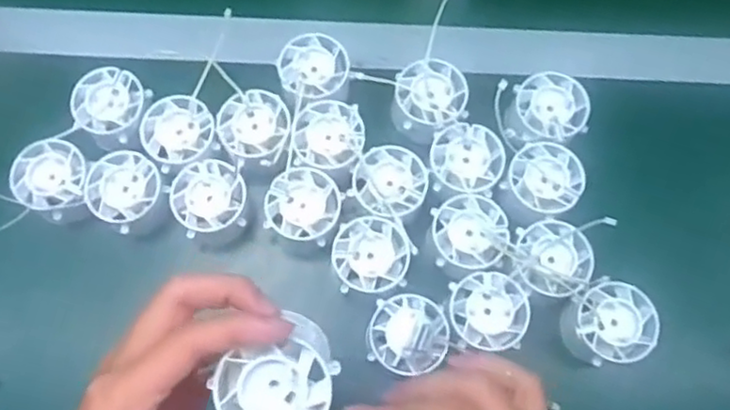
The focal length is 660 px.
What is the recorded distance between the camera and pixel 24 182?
1.405 feet

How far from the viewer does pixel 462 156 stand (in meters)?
0.451

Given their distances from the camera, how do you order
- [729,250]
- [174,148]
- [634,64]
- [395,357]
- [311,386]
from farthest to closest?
1. [634,64]
2. [729,250]
3. [174,148]
4. [395,357]
5. [311,386]

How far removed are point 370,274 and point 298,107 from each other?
12.2 cm

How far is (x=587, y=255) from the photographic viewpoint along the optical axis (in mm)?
431

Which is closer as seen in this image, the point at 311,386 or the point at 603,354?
the point at 311,386

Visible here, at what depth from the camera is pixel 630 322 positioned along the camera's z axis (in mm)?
421

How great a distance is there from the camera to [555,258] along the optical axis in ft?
1.426

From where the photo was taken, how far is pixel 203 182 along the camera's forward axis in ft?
1.441

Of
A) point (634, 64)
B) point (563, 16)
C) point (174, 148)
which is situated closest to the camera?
point (174, 148)

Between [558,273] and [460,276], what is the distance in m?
0.062

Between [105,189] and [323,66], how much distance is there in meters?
0.170

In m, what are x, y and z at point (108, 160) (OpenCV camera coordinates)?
(-0.171, -0.030, 0.438)

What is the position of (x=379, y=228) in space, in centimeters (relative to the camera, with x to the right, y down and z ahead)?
(0.9, 1.5, 43.6)

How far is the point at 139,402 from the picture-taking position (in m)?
0.265

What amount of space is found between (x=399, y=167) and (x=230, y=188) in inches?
4.46

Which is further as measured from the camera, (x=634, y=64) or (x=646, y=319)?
(x=634, y=64)

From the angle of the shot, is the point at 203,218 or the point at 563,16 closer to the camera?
the point at 203,218

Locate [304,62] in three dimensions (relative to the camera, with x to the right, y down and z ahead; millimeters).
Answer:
(-43, -100, 466)

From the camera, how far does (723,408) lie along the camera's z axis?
1.604 ft

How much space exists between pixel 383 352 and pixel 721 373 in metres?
0.261

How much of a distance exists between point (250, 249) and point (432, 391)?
0.201m

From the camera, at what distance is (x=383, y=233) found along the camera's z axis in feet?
1.419
